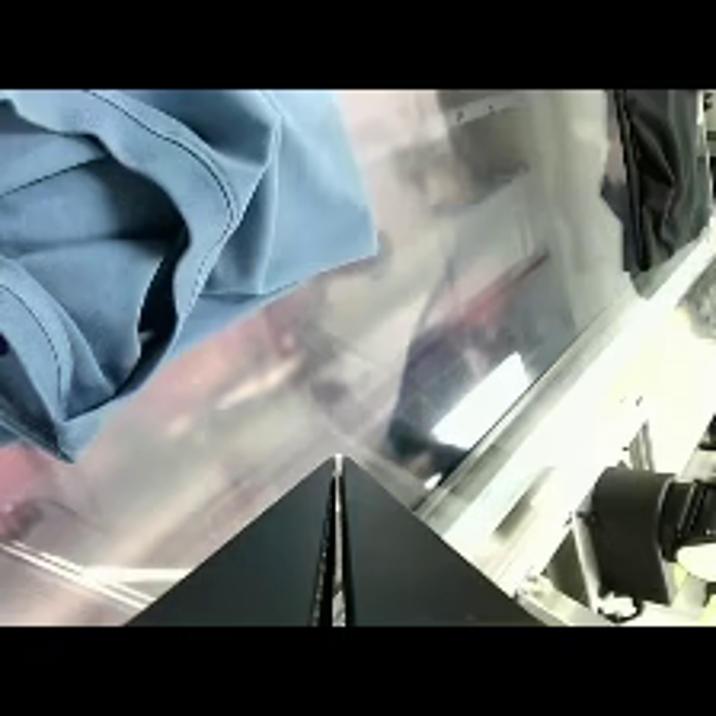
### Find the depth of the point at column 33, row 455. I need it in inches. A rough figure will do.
15 inches

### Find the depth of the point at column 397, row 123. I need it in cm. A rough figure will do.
57 centimeters

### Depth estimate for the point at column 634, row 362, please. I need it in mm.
926 millimeters

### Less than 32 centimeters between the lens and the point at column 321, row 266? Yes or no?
no

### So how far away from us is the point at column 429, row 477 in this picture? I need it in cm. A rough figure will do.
64 centimeters

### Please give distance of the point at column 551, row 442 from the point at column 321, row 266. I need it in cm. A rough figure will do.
39 centimeters

